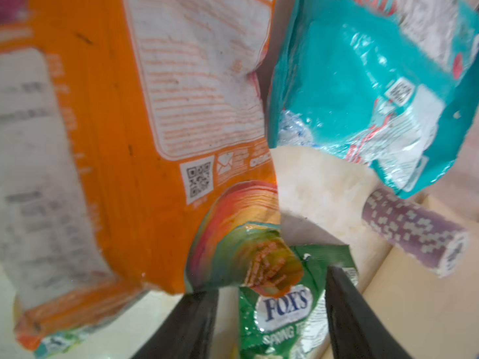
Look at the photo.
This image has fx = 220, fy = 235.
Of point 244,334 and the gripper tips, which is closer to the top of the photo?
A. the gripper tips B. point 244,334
A

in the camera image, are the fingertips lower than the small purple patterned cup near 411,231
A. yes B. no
A

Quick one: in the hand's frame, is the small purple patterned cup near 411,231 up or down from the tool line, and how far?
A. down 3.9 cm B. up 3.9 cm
A

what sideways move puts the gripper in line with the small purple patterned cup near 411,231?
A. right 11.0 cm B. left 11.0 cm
A

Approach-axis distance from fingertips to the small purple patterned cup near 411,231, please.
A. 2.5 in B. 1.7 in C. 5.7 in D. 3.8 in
A

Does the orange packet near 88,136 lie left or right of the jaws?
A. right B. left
B

